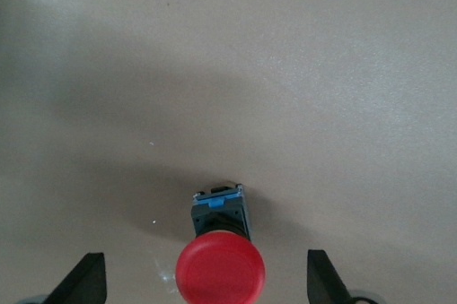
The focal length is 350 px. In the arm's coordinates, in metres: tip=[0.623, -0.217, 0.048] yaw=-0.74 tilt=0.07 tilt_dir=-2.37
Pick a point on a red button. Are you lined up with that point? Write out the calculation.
Red button: pixel (220, 275)
Going straight down, the gripper lands at: (208, 259)
Error right in the picture ≈ 0.005 m
Error up in the picture ≈ -0.004 m
Picture right, in the arm's axes = (cos(yaw), sin(yaw)) = (cos(-0.74), sin(-0.74)) = (0.738, -0.674)
Picture up, in the arm's axes = (-sin(yaw), cos(yaw)) = (0.674, 0.738)
Move = error right × picture right + error up × picture up = 0.005 × (0.738, -0.674) + (-0.004) × (0.674, 0.738) = (0.001, -0.006) m
Target = tip + move = (0.623, -0.217) + (0.001, -0.006) = (0.624, -0.223) m
Distance to move = √(0.001² + (-0.006)²) = 0.006 m
Lined up (within 0.02 m)? 0.006 < 0.02, so yes
